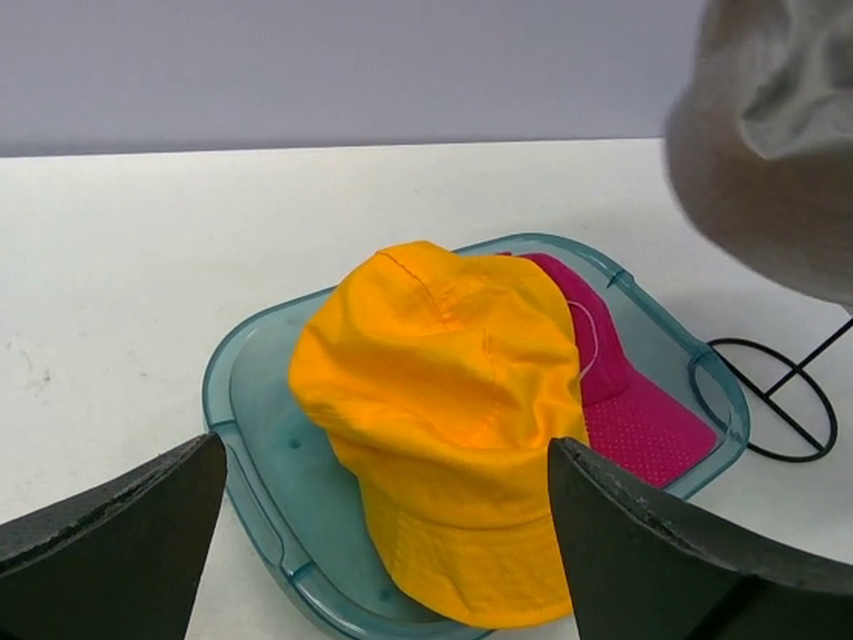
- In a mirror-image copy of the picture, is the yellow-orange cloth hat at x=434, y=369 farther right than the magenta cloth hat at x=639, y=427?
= yes
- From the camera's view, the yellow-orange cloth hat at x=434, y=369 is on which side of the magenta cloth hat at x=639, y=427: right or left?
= left
